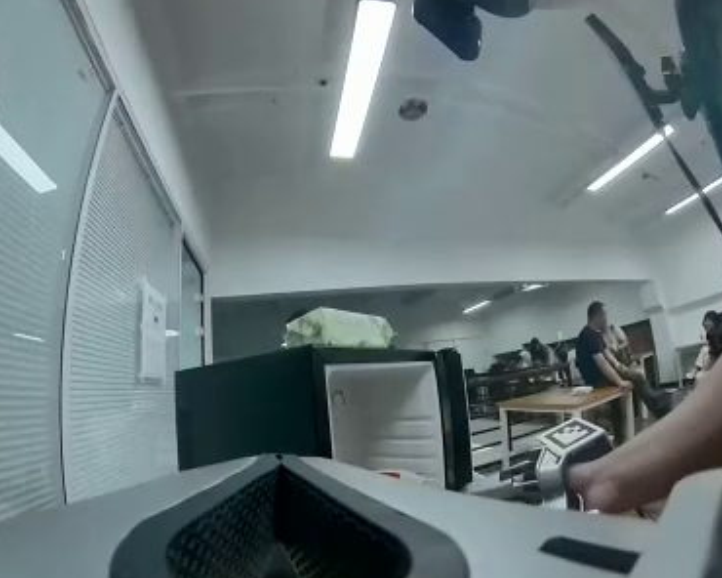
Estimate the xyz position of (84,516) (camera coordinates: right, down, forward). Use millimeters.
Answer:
(-64, 57, 39)

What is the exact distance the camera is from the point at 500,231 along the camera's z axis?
158.69 inches

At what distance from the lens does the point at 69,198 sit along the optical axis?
606 mm

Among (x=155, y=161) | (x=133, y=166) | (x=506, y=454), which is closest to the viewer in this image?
(x=133, y=166)

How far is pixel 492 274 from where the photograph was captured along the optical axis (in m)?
3.801

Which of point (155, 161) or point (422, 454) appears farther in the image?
point (155, 161)

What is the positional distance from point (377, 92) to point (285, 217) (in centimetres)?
160.9

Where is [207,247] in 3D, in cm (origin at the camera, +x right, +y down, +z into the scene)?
(-154.1, -46.0, 274.5)

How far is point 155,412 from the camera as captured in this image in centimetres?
110.6

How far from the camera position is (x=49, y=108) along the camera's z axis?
47.8cm

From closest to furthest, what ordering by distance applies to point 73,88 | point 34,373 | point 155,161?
point 34,373 < point 73,88 < point 155,161

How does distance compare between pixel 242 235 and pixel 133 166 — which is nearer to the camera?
pixel 133 166

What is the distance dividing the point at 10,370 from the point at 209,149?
296.5 cm

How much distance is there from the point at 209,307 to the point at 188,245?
0.759 meters

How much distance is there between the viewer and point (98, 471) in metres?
0.576

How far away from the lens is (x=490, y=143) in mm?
3566

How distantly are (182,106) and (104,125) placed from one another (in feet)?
5.075

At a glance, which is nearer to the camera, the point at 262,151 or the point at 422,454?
the point at 422,454

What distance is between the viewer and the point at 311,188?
3.434 m

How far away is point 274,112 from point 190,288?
1.848m

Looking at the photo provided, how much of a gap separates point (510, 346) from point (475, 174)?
2553mm

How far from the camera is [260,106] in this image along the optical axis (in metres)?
2.430

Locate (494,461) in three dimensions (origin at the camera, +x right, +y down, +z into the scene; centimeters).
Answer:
(154.9, 181.6, 297.4)
